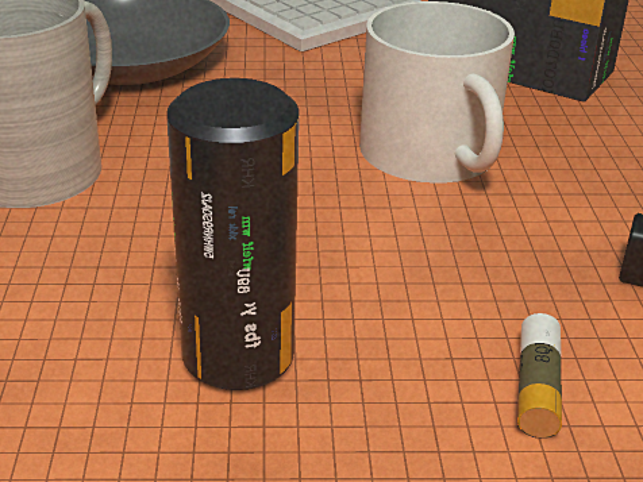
**Question:** Looking at this photo, what's the depth of point [106, 103] in inches? Spell it out.
**Answer:** twenty-seven inches

**Question:** Checking: how far is the battery seen at [541, 377] from my camera right now in inches? Spell it out.
**Answer:** seventeen inches

**Question:** I want to know how far the mug seen at [434, 93] is from the battery seen at [541, 377]. I need it in inches. Spell it out.
**Answer:** eight inches

**Question:** Work out how far the mug seen at [434, 93] is from the camera's viewpoint. I need it in inches. Spell it out.
**Answer:** twenty-two inches

**Question:** distance from camera to point [16, 85] in inches? Spell it out.
**Answer:** twenty-one inches

**Question:** Please determine how far apart point [419, 389] and point [43, 134] are. I need it in inches. Spell it out.
**Answer:** ten inches

**Question:** is point [79, 30] further away than 9 inches from cam
**Answer:** yes

